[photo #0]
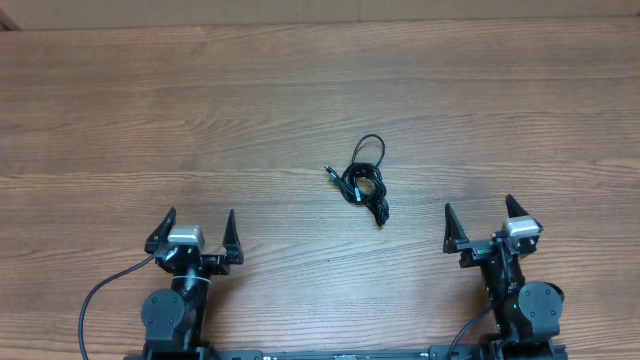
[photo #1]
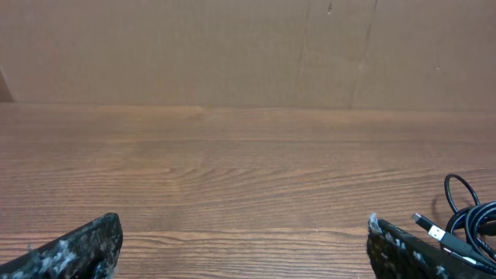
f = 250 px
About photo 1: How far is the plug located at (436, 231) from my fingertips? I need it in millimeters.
278
